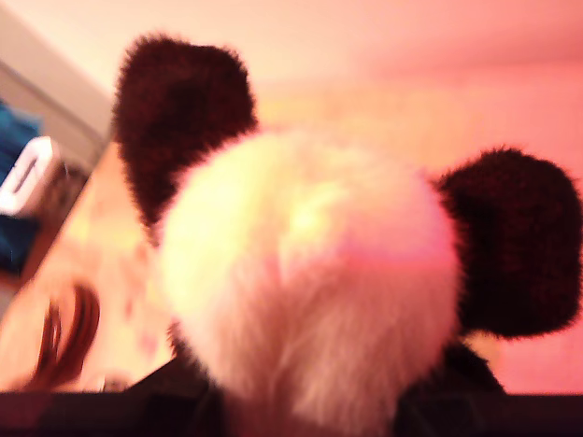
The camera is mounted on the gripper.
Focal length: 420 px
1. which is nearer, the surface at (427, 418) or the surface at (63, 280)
surface at (427, 418)
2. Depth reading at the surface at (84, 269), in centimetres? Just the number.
74.8
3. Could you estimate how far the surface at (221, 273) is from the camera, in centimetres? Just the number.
7.6
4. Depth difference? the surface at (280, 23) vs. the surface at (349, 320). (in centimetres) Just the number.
49.8
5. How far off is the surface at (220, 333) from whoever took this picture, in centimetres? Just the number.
7.6
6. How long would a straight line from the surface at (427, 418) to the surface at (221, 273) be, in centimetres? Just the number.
4.1
